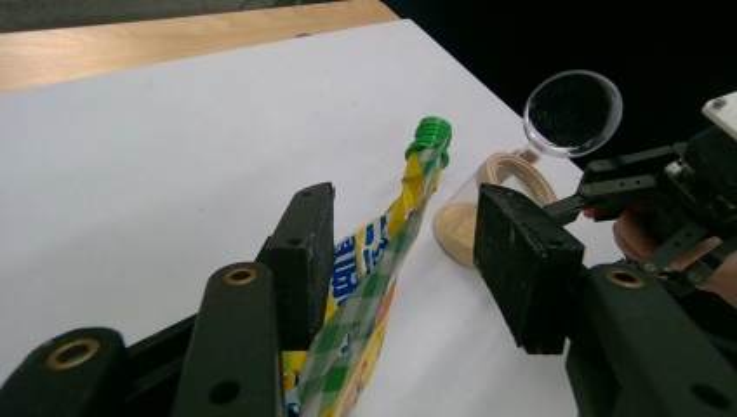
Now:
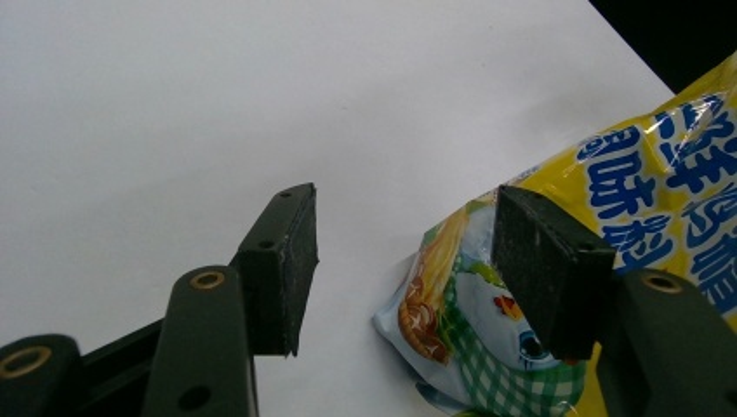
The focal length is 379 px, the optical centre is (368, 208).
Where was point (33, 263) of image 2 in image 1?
out of view
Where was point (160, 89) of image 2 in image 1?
[13, 226]
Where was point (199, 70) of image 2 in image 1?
[54, 201]
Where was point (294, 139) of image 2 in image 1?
[148, 248]
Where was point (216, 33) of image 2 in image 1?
[73, 163]
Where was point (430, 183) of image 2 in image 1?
hidden
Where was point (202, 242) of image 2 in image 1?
hidden
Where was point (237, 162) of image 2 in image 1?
[90, 279]
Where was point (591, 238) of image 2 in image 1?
on the gripper
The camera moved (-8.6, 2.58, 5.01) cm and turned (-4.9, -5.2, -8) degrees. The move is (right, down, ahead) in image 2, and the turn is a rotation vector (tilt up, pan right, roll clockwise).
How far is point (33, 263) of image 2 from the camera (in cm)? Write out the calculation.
Same point in image 1: out of view, so can't triangulate
Estimated depth ≈ 14.7 cm
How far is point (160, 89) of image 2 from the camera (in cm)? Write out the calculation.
Same point in image 1: (13, 226)
Lens distortion: small
Corrected for the turn = (13, 226) rotated by (4.9, 5.2, 8) degrees = (74, 150)
Parallax in x = 74 - 160 = -86 px
Pixels from centre = 74 - 368 = -294 px
Depth = (focal length * move right - pixels from centre * move ahead) / parallax = (379 * (-8.6) - (-294) * 5.01) / (-86) = (-3259.4 - (-1472.94)) / (-86) = -1786.46 / (-86) = 20.8 cm
